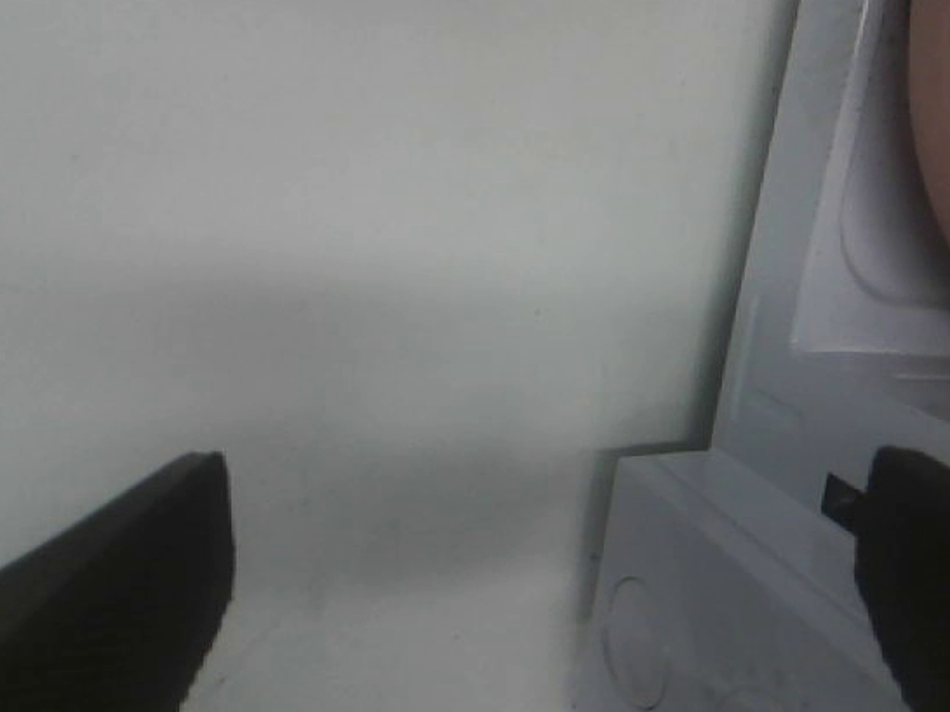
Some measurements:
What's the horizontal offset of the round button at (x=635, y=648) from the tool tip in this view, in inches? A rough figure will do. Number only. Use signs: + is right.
1

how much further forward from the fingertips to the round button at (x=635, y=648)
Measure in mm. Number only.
111

